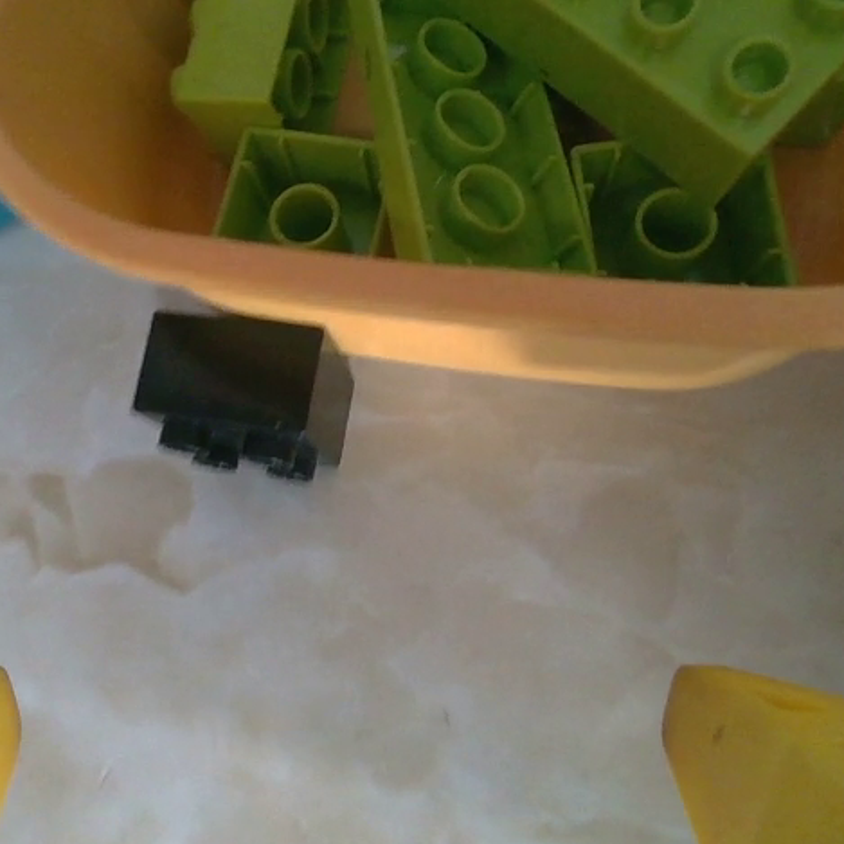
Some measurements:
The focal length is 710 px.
Keeping the gripper fixed, to line up with it the orange-yellow tub at <53, 159> would have to be pushed in this view to the right.
In this photo, the way the black lego at <243, 395> must go, left or right, to reach the orange-yellow tub at <53, 159> is left.
the on-screen vertical direction for getting the orange-yellow tub at <53, 159> to the black lego at <243, 395> is down
